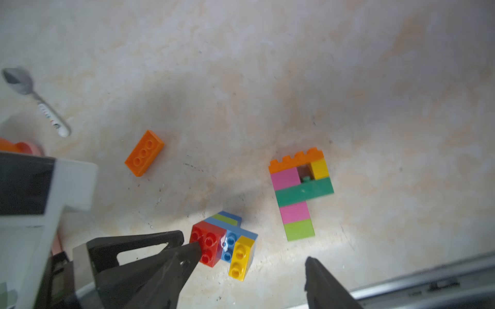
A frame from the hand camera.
Input: How much farther forward along the gripper's axis is the orange brick at pixel x=150, y=145 than the fingertips? In inches, please. Tell me briefly.
Output: Roughly 7.4 inches.
Input: Operator question: is the orange brick at pixel x=150, y=145 on the right of the gripper?
Output: no
